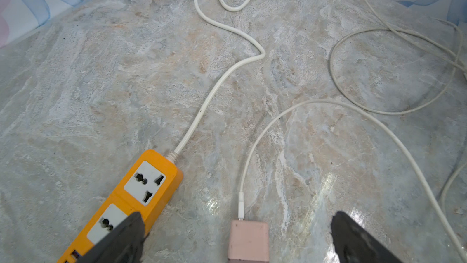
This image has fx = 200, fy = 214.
Input: how far to strafe and how far to raise or lower to aim at the pink charger near x=248, y=245
In m, please. A rough figure will do. Return JSON. Count right and up as positive.
Output: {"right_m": 0.01, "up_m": -0.12}
Input: How far must the arm move sideways so the gripper is aligned with the orange power strip near x=144, y=193? In m, please. A rough figure will do. Return JSON. Use signs: + is right.
Output: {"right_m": -0.10}
Input: How much approach distance remains between the fingertips and the orange power strip near x=144, y=193? In m, please. A rough figure will do. Return JSON.
Output: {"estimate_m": 0.09}
